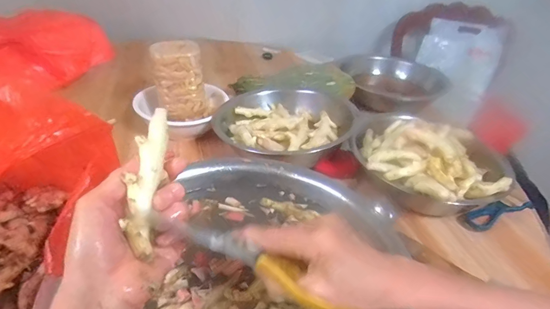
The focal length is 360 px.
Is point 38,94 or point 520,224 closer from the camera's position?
point 520,224

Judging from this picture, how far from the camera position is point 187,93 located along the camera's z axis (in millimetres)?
728

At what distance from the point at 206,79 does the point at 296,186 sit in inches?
24.23

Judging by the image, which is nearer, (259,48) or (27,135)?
(27,135)

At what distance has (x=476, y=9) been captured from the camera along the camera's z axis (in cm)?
102.9

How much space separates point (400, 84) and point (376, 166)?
1.820 ft

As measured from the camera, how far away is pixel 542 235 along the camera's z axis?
593mm

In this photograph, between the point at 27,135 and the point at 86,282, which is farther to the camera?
the point at 27,135

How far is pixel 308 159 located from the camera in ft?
2.228

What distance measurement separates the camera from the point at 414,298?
30.4cm

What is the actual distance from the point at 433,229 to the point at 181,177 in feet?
1.347

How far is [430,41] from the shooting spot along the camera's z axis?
114.5cm

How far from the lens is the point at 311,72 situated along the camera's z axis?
32.02 inches

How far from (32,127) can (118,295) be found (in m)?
0.157

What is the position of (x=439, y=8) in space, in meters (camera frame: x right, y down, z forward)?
(0.507, -0.450, 1.105)

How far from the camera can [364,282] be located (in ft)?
0.969

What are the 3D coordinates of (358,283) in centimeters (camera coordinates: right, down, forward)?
(6.8, 10.5, 29.3)

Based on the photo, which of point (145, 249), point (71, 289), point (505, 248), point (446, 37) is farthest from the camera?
point (446, 37)

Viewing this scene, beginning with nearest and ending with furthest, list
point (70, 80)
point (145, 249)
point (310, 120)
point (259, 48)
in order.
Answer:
point (145, 249), point (310, 120), point (70, 80), point (259, 48)

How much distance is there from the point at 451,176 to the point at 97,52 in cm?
92.1

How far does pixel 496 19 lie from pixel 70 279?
1136 millimetres

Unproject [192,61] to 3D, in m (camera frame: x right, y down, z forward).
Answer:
(-0.160, -0.182, 0.697)

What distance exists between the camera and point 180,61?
2.255 ft
